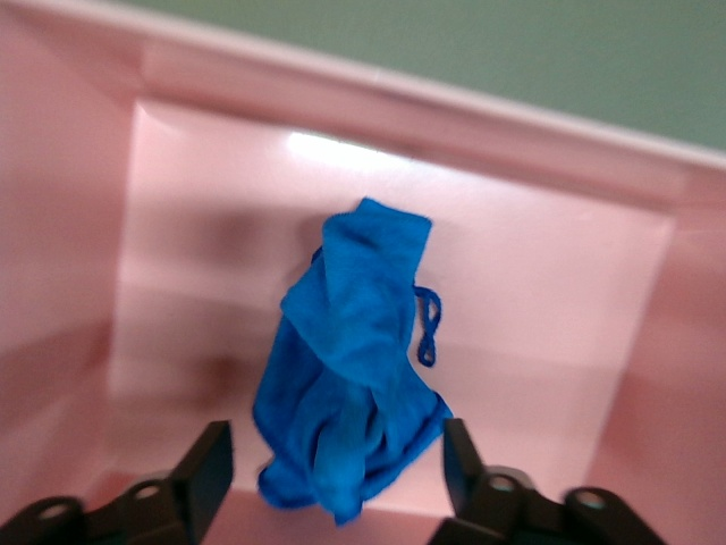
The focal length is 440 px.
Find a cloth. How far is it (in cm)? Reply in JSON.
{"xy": [344, 413], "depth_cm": 19.9}
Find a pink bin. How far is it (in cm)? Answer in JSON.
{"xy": [179, 156], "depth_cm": 22.2}
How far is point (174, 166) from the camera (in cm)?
22.3
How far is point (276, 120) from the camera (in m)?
0.217
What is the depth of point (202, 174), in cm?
22.5
